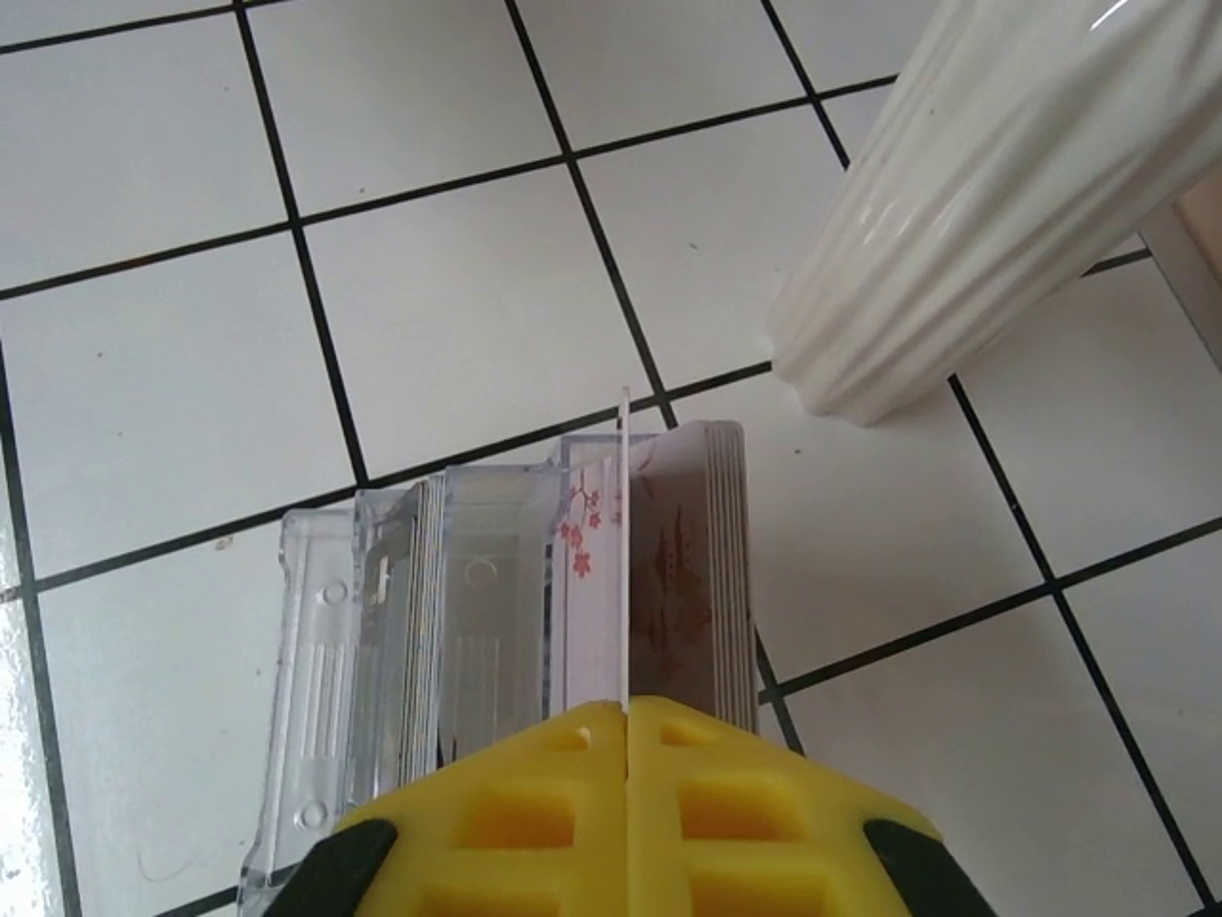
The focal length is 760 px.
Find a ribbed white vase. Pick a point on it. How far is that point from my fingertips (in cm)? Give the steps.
Where the fingertips would meet: pixel (627, 745), depth ≈ 9.3 cm
Ribbed white vase: pixel (1041, 123), depth ≈ 12.6 cm
Ahead = object depth − fingertip depth = 12.6 − 9.3 = 3.3 cm
Right of the fingertips ≈ 7.1 cm
Down from the fingertips ≈ -9.2 cm
Total distance = √(ahead² + right² + down²) = √(3.3² + 7.1² + (-9.2)²) = 12.1 cm
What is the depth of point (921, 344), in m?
0.20
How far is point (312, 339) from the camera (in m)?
0.25
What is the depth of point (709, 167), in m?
0.28
